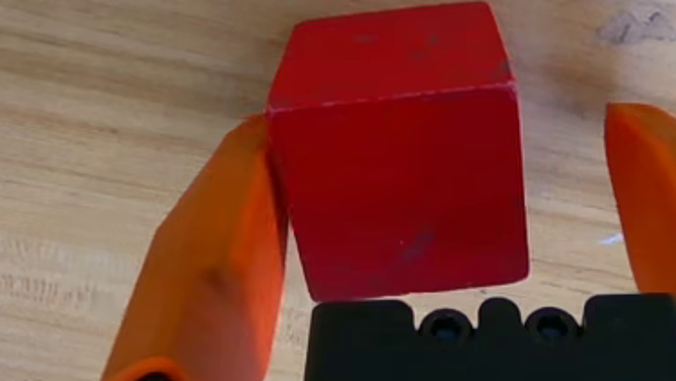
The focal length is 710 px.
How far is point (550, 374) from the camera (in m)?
0.07
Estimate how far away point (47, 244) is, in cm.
17.2
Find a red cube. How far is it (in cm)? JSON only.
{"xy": [395, 125], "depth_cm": 11.1}
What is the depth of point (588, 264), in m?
0.18
